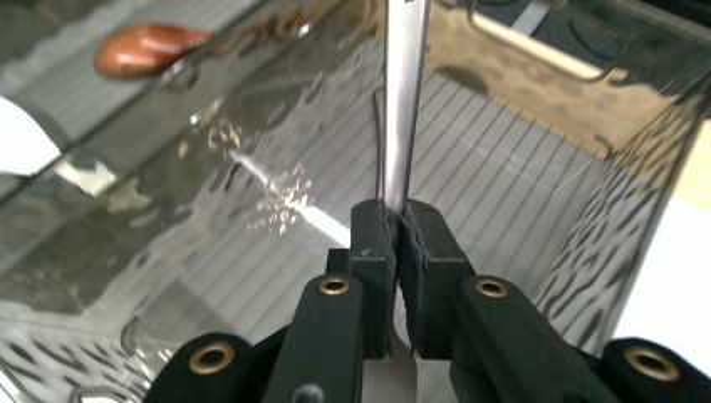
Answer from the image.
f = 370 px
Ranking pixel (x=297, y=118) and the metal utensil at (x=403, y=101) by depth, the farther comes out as pixel (x=297, y=118).
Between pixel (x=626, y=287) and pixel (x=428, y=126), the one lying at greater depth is pixel (x=428, y=126).
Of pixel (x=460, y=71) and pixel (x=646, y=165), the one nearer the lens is pixel (x=646, y=165).
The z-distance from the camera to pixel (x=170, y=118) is 15.1 cm.
